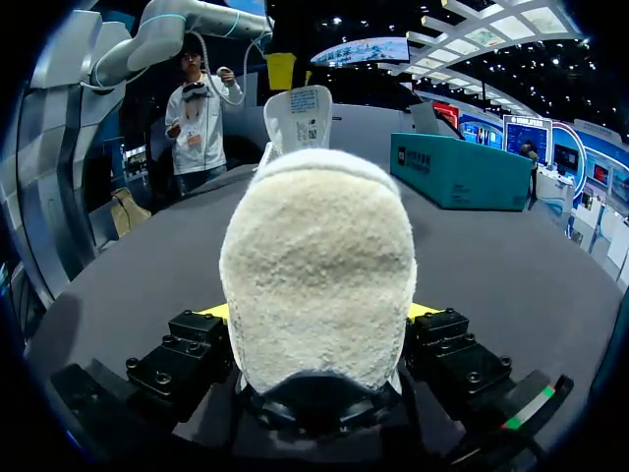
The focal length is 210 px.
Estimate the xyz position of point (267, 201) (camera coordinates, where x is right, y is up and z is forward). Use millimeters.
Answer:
(-15, 8, 60)

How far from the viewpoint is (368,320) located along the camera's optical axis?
0.198ft

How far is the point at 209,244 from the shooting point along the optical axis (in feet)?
0.82

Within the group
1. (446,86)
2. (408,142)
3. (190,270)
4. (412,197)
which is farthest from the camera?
(446,86)

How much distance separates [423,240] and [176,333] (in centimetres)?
27.6

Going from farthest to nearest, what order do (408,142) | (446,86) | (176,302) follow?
(446,86) → (408,142) → (176,302)

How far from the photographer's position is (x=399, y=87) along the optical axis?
209.7 cm

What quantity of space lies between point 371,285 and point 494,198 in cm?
47.6

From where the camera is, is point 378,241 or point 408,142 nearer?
point 378,241

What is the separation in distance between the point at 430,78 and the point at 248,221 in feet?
21.83

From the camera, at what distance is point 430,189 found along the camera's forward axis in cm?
40.1

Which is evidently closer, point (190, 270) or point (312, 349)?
point (312, 349)

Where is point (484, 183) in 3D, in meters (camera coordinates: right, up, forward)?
(0.344, 0.090, 0.327)

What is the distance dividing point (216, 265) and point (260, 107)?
8.607 ft

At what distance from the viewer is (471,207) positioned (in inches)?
13.83

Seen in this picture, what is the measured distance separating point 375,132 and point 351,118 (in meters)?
0.35

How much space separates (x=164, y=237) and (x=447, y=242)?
1.381 feet

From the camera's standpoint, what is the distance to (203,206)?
38.6cm

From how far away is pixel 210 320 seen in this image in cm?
7.6

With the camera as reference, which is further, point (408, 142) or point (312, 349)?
point (408, 142)

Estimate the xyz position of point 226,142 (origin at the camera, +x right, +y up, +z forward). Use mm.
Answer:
(-1204, 1104, 2373)

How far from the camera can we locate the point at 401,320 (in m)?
0.06

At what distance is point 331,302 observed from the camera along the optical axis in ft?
0.20
